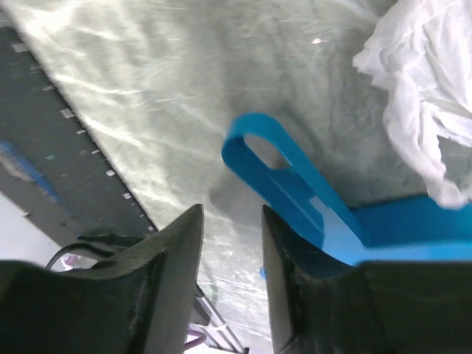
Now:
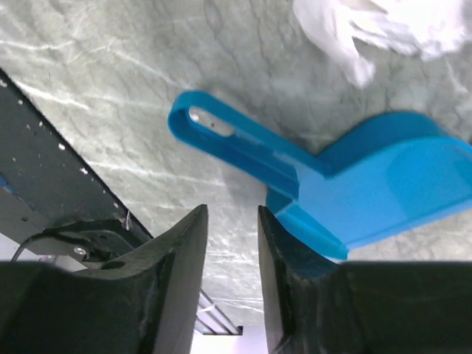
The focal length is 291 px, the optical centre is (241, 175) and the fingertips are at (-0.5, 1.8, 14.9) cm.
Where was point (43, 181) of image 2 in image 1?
[86, 197]
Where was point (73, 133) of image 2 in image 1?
[123, 164]
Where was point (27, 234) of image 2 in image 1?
[64, 237]
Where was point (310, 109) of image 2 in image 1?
[369, 184]
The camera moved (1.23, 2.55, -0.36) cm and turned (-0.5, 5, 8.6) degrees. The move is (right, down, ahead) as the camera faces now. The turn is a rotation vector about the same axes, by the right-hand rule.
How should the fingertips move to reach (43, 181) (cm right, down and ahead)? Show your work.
In image 1: (86, 197)
Lens distortion: small
Without the rotation = (86, 197) rotated by (0.5, -5, -8.6) degrees = (57, 222)
Shift in y = 222 - 181 = 41 px
Pixels from centre = 222 - 175 = 47 px
Depth = (focal length * move down - pixels from centre * move ahead) / shift = (291 * 2.55 - 47 * (-0.36)) / 41 = (742.05 - (-16.92)) / 41 = 758.97 / 41 = 18.5 cm
Right of the camera ~ -12.8 cm
Down from the camera ~ 0.4 cm
From the fingertips = (right, down, depth) - fingertips = (-12.8, 0.4, 18.5) - (-0.5, 1.8, 14.9) = (-12.3, -1.4, 3.6) cm
Between the fingers? no
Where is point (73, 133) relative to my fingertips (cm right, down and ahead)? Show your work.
In image 1: (123, 164)
Lens distortion: small
Without the rotation = (123, 164) rotated by (0.5, -5, -8.6) degrees = (92, 181)
Shift in y = 181 - 133 = 48 px
Pixels from centre = 181 - 175 = 6 px
Depth = (focal length * move down - pixels from centre * move ahead) / shift = (291 * 2.55 - 6 * (-0.36)) / 48 = (742.05 - (-2.16)) / 48 = 744.21 / 48 = 15.5 cm
Right of the camera ~ -9.1 cm
Down from the camera ~ -2.3 cm
From the fingertips = (right, down, depth) - fingertips = (-9.1, -2.3, 15.5) - (-0.5, 1.8, 14.9) = (-8.6, -4.1, 0.6) cm
Between the fingers? no
